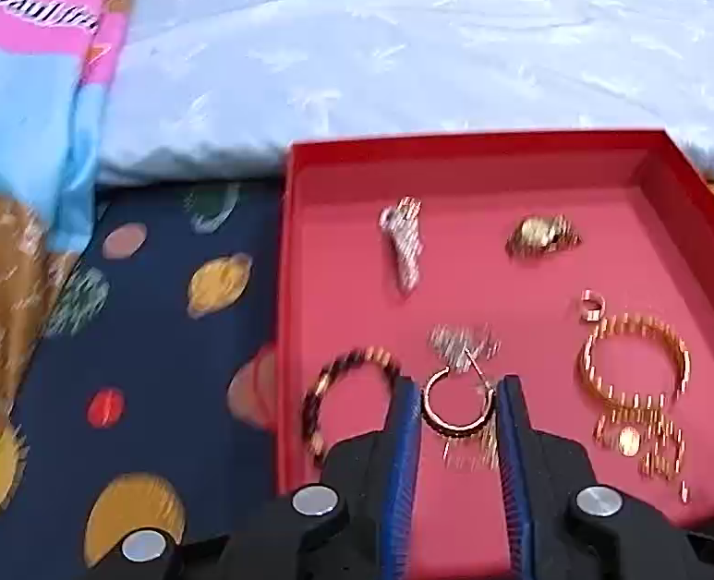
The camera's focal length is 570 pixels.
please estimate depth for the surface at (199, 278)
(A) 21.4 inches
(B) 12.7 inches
(B)
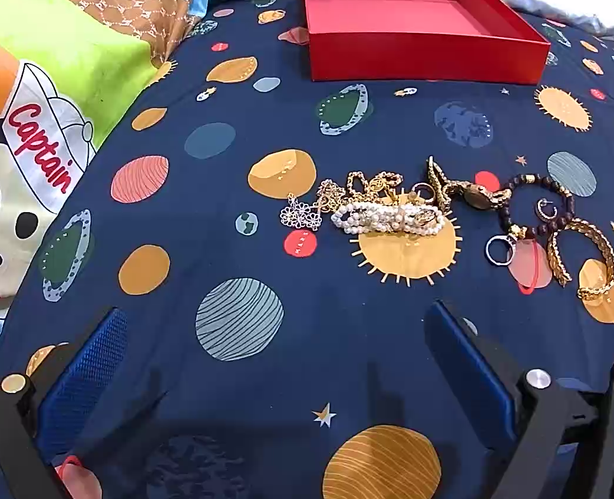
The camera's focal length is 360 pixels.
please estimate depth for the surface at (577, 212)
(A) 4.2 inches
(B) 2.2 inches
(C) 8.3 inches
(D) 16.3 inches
(C)
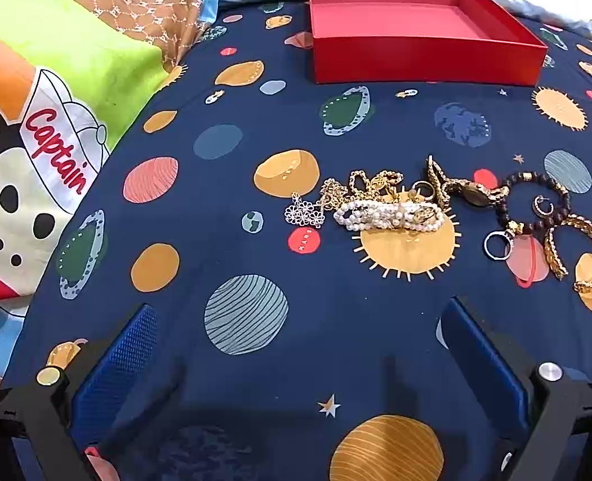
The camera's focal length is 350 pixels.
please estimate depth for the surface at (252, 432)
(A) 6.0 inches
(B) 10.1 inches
(A)
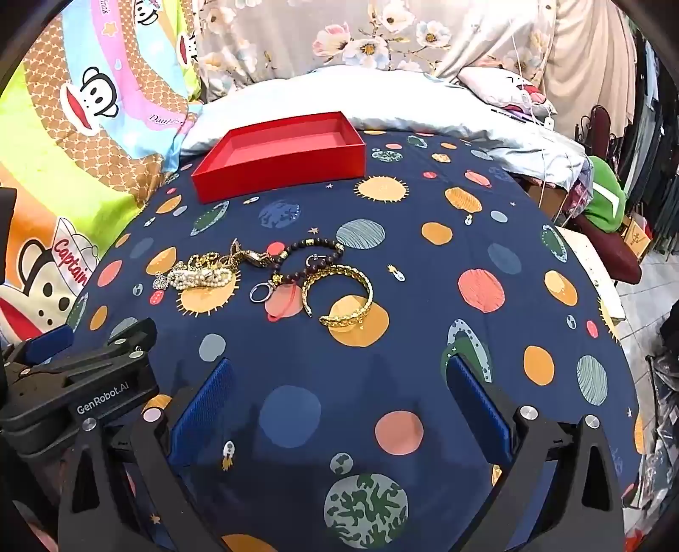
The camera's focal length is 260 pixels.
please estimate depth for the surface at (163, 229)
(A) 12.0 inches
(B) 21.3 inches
(A)
